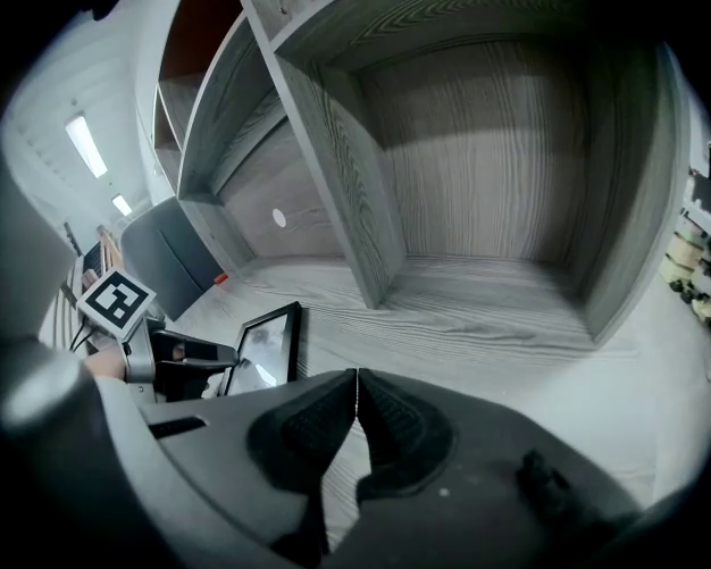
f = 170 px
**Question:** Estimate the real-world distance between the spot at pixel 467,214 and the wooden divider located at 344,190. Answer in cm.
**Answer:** About 16.2 centimeters.

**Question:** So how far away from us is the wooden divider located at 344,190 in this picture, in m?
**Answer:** About 0.143 meters.

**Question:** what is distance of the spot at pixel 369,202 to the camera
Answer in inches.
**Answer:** About 6.9 inches.

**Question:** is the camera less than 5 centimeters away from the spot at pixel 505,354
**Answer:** No.

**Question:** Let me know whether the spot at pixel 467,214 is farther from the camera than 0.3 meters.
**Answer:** No.

